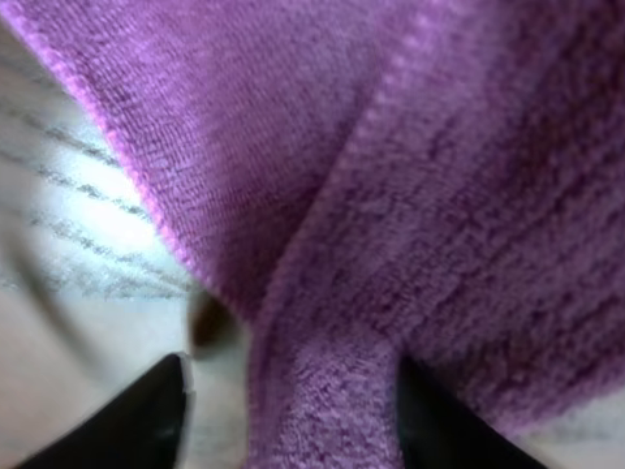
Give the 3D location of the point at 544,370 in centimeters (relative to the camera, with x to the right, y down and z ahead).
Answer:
(5.0, 2.9, 9.4)

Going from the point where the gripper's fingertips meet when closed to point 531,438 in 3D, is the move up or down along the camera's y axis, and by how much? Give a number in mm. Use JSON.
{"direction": "down", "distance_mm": 19}

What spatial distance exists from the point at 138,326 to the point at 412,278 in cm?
6.3

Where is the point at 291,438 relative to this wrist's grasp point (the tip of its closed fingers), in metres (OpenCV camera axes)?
(0.001, 0.015, 0.008)

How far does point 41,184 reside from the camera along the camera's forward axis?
8.3 centimetres

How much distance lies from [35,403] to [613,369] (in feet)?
0.457

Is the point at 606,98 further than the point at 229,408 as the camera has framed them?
No

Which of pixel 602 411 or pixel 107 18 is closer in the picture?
pixel 107 18

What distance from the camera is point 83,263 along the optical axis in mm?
90

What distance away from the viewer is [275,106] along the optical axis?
7.5 centimetres

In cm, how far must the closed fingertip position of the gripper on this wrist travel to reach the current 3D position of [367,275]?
3.2

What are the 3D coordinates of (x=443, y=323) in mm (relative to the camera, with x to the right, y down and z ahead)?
(27, 19, 91)

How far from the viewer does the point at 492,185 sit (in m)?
0.080

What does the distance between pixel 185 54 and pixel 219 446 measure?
99 mm

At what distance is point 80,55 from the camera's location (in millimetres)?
69

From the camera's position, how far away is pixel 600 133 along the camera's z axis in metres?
0.077

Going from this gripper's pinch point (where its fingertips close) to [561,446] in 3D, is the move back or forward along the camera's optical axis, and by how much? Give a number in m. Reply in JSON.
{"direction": "forward", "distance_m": 0.020}

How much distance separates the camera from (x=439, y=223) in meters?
0.083

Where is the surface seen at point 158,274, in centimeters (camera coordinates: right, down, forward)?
(-3.4, 0.9, 9.2)

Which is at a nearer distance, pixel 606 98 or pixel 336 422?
pixel 606 98

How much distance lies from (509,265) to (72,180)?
0.090m

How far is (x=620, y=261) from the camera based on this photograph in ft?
0.283

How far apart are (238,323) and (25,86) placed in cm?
6.4

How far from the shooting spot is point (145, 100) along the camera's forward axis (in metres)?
0.073
